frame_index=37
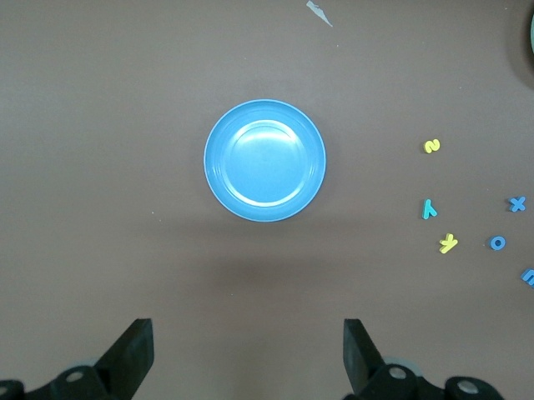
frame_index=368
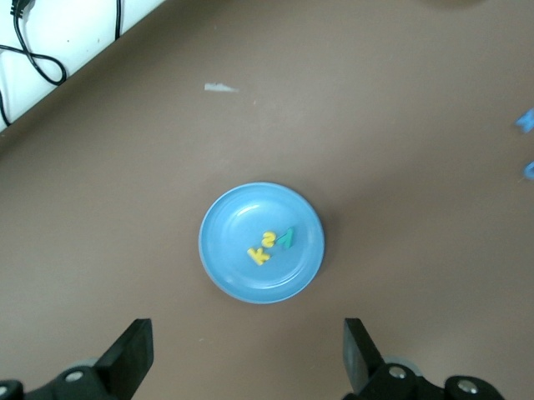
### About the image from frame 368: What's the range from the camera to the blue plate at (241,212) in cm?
52.2 centimeters.

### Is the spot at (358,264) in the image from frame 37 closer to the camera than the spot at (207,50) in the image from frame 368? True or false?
False.

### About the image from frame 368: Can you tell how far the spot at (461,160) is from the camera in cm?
49.5 centimeters.

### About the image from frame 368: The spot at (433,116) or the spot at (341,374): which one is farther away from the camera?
The spot at (341,374).

